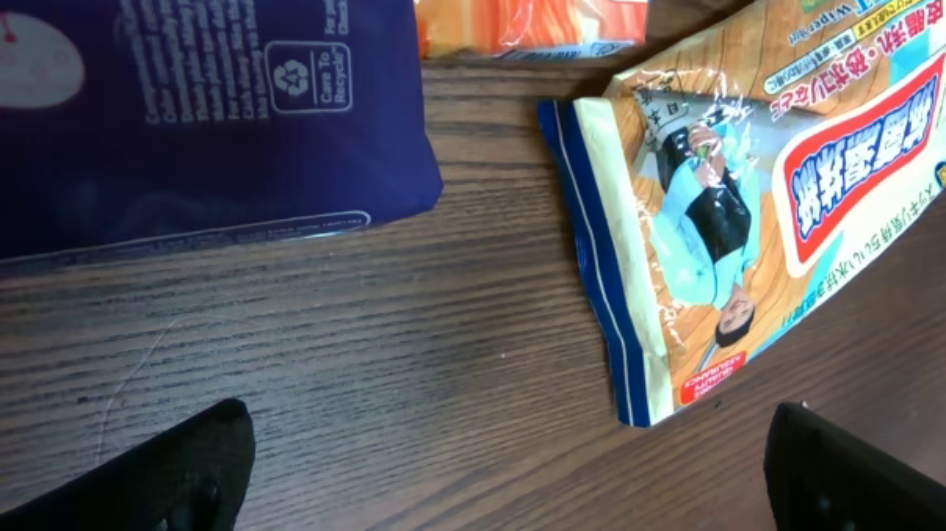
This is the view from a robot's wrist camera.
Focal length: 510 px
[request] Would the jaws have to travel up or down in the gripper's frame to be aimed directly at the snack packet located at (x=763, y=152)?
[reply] Up.
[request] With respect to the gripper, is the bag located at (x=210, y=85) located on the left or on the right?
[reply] Left.
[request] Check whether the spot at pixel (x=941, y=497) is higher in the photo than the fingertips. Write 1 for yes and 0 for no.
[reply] 0.
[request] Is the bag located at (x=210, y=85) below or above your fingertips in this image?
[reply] Above.
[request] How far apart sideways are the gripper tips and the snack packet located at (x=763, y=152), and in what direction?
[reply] Right by 3.3 in.
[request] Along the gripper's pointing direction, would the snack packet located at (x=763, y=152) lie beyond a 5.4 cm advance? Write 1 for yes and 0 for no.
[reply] 1
